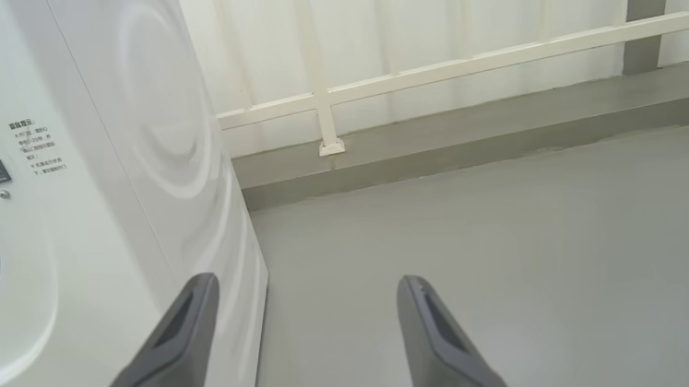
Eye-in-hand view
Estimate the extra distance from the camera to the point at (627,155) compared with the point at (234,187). 28.2 cm
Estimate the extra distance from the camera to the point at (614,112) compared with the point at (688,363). 50.0 cm
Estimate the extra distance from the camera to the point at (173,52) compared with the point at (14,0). 28.1 cm
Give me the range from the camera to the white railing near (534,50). 109.2 cm
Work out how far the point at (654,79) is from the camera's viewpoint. 116.4 cm
